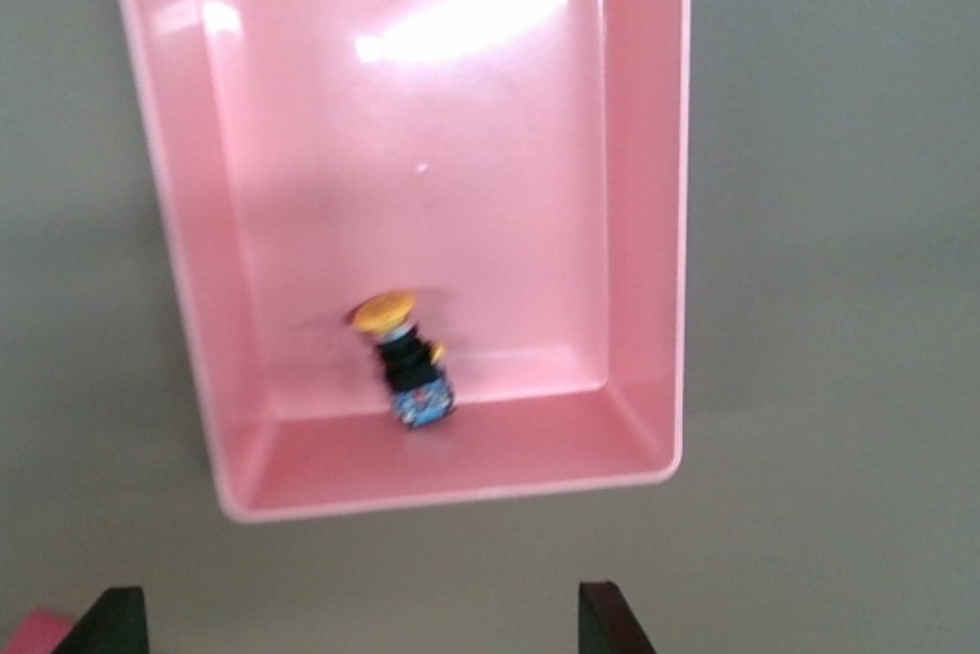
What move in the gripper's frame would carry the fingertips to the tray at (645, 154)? Right 0.131 metres, then up 0.123 metres, then forward 0.221 metres.
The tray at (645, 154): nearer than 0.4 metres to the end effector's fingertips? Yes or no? Yes.
